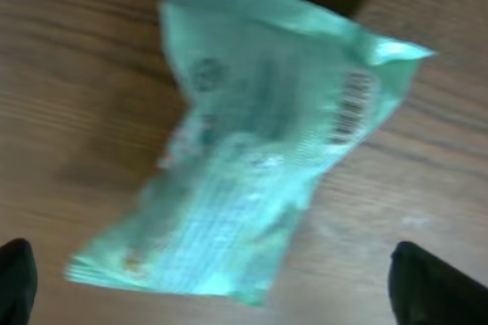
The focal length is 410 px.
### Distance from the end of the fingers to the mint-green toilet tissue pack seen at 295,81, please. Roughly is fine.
5 centimetres

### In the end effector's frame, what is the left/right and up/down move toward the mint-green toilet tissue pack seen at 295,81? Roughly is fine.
right by 2 centimetres, up by 3 centimetres

